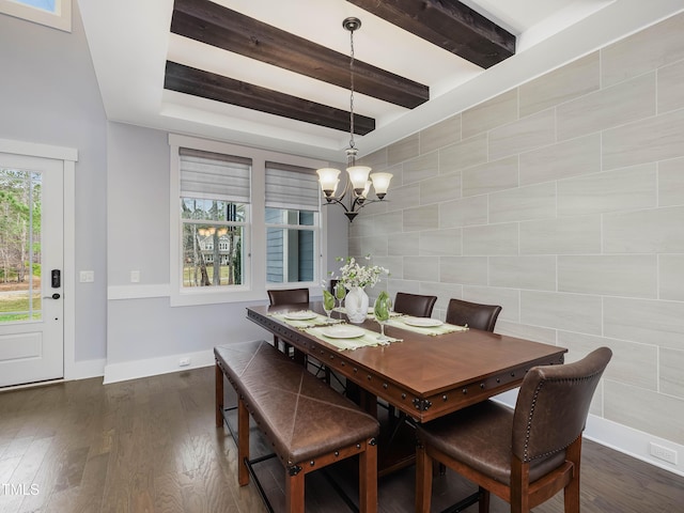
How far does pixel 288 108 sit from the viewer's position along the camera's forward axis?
11.0 ft

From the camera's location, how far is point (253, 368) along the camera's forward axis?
2156mm

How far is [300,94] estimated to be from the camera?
3246 millimetres

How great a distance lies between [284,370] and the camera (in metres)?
2.12

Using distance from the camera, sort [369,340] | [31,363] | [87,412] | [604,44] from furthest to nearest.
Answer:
[31,363] > [87,412] > [604,44] > [369,340]

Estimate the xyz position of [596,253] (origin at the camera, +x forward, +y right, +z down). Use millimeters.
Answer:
(2326, 1799, -19)

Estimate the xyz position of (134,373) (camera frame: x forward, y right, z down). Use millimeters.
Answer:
(3482, -2197, 1237)

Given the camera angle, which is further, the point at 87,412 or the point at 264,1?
the point at 87,412

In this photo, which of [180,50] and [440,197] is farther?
[440,197]

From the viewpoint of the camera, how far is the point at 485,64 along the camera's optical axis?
252 centimetres

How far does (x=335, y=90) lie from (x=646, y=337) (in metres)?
3.10

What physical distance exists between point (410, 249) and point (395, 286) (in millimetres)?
527

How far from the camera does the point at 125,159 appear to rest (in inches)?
137

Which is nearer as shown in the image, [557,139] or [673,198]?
[673,198]

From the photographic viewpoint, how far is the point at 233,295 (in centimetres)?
404

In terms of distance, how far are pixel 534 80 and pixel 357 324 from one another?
2425 millimetres

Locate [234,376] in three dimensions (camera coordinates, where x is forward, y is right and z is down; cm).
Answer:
(206, -67, 75)

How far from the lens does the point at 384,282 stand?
168 inches

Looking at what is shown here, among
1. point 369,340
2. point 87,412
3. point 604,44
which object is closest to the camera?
point 369,340

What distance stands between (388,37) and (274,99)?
4.15ft

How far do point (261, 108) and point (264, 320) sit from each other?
83.7 inches

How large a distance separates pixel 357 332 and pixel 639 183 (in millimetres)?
2065

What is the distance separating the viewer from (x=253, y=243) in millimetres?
4172
